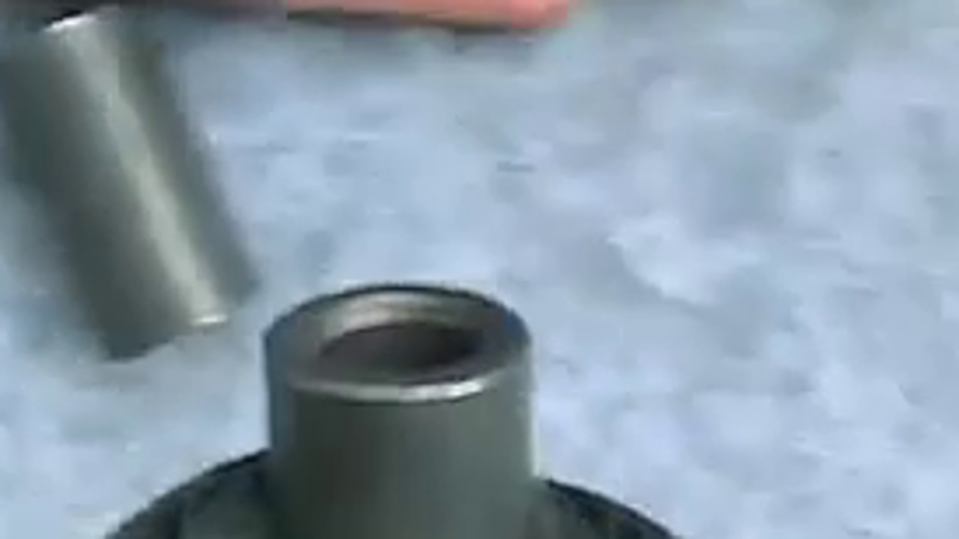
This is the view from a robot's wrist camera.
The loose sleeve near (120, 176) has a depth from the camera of 16.8 cm.
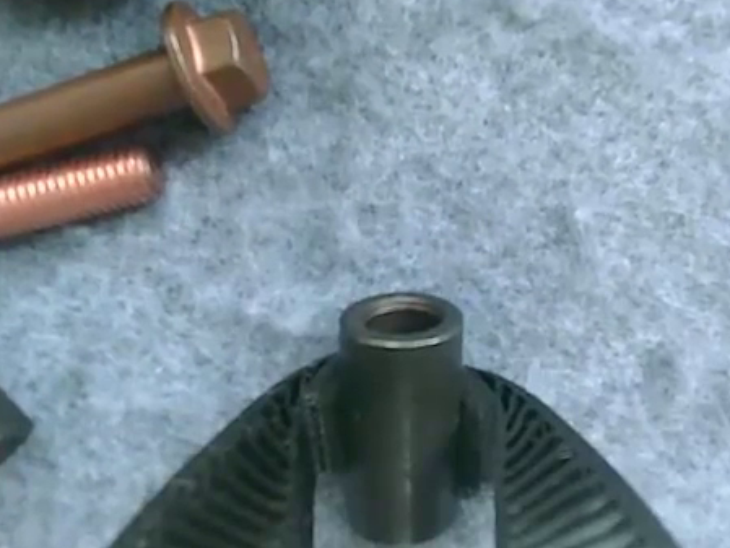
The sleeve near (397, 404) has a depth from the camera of 10.5 cm.
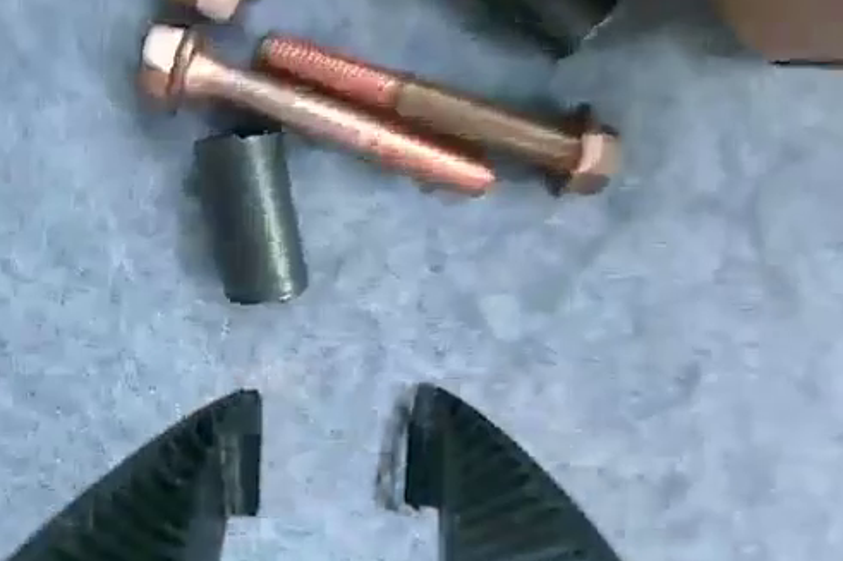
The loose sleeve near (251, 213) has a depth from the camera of 16.8 cm.
